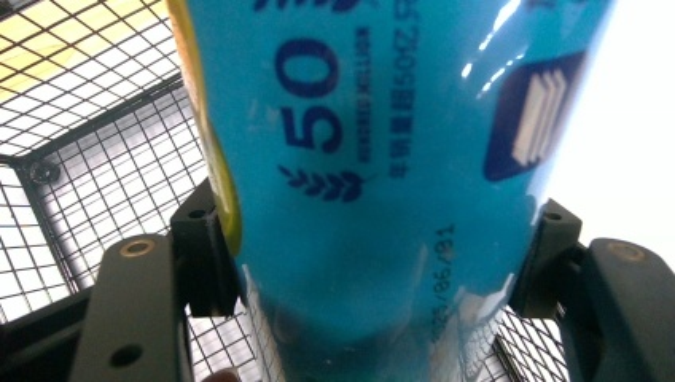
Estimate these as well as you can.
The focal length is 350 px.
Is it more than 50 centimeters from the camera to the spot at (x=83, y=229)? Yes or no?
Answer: No
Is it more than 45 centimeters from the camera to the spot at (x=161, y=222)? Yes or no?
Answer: No
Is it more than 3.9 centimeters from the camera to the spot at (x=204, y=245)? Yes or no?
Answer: Yes
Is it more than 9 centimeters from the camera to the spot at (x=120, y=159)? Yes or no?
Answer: Yes
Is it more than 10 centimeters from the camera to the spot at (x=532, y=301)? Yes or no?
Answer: No
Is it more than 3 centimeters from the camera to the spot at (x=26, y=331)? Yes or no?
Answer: Yes
